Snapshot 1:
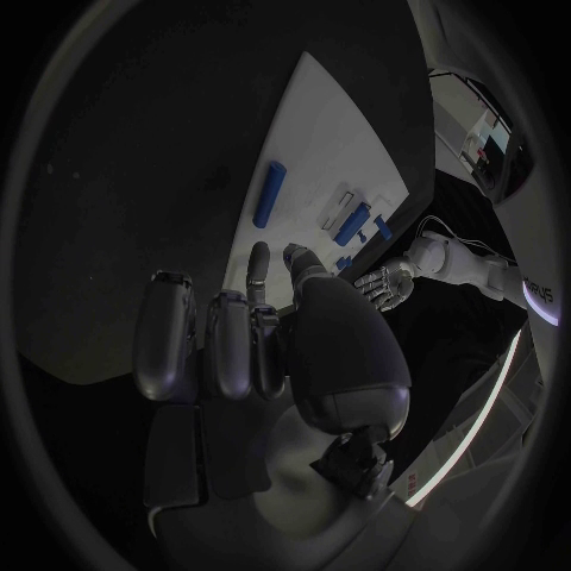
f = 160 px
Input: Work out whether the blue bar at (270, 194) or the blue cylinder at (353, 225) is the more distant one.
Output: blue cylinder
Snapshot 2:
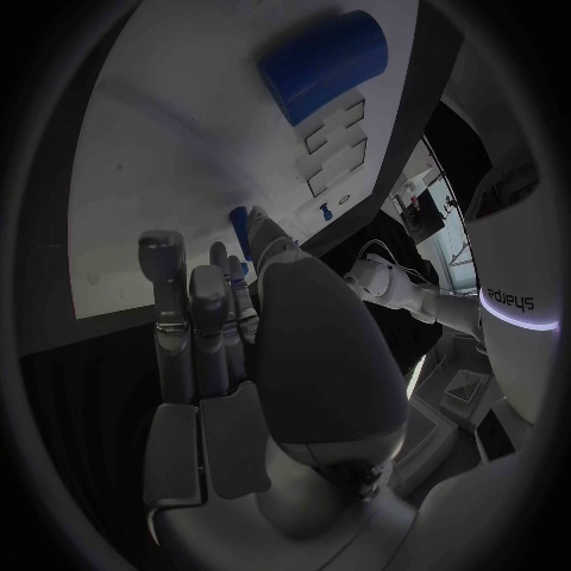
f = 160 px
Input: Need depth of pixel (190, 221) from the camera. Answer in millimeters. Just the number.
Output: 106
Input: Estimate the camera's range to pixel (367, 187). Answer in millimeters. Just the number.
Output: 257
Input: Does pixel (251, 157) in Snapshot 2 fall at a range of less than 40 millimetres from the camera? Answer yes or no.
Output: no
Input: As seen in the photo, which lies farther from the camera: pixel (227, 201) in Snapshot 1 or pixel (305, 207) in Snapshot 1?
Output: pixel (305, 207) in Snapshot 1
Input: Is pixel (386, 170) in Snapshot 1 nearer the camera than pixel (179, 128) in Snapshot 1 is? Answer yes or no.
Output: no
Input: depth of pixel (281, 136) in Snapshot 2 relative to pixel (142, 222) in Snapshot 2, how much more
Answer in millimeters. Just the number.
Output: 21
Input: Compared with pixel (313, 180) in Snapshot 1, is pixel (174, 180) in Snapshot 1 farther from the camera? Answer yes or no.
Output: no
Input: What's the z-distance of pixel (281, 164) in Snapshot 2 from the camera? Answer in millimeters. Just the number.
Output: 123
